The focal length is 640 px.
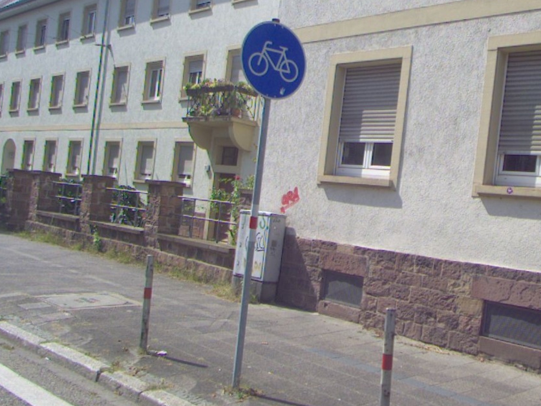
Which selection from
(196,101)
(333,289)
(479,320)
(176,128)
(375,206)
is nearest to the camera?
(479,320)

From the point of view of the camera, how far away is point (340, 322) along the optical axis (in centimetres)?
842

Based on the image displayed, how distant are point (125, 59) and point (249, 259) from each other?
65.5 ft

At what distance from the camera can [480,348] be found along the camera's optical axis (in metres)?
6.82

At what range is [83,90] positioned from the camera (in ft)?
102

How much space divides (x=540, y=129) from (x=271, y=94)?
3.31 meters

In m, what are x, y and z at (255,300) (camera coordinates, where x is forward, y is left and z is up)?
(9.33, 0.18, -1.37)

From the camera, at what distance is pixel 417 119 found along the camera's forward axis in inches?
313

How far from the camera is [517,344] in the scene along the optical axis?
21.3 ft

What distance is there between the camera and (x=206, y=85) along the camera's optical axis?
2077 cm

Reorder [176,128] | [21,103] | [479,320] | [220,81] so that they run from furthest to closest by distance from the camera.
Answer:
[21,103]
[176,128]
[220,81]
[479,320]

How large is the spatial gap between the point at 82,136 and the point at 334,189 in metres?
23.3

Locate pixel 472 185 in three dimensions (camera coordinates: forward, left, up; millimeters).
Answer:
(7206, -2360, 203)

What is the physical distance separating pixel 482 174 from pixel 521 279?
1267mm

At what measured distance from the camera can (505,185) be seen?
7071 mm

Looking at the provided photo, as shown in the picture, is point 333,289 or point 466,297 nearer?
point 466,297

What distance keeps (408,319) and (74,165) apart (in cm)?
2586

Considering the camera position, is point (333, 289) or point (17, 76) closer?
point (333, 289)

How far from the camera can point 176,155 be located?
954 inches

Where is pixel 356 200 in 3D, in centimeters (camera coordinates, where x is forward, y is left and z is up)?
(866, -119, 4)

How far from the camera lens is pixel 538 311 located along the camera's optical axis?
6.39m

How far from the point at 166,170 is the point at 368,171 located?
54.4 ft
